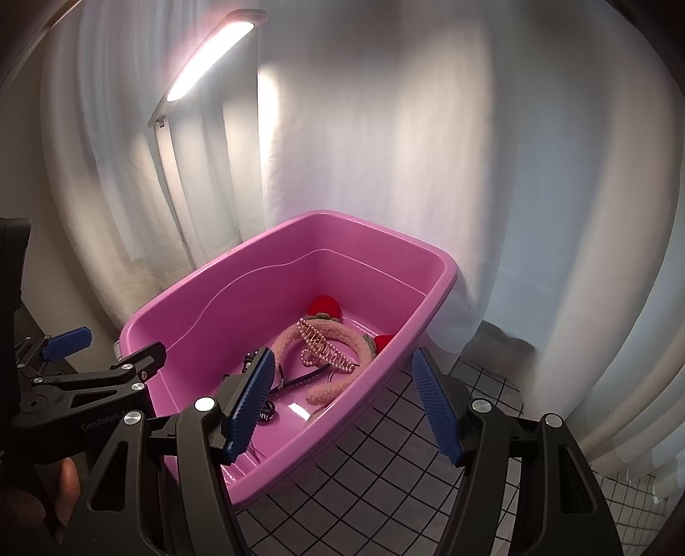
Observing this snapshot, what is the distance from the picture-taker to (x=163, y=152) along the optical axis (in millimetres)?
348

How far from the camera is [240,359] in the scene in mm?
394

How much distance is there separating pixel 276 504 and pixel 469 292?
0.355m

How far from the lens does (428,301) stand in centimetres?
24.5

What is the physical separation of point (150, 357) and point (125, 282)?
0.514m

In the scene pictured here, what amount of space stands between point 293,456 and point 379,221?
0.337 metres

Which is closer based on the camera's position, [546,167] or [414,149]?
[546,167]

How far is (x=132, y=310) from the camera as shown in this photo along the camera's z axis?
1.551 ft

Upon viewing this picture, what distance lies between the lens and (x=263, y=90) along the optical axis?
26.2cm

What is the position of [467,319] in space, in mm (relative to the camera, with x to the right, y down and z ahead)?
(154, 34, 302)

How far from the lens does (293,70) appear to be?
24.7 cm

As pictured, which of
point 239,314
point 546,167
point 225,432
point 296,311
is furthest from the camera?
point 296,311

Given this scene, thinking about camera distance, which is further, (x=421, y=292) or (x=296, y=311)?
(x=296, y=311)

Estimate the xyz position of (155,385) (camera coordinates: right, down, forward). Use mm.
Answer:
(-202, 101, 217)

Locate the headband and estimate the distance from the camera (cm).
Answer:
(338, 342), 43.9 cm

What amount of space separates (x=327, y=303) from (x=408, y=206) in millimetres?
223

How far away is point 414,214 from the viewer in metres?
0.331

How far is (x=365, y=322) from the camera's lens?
45.8 centimetres
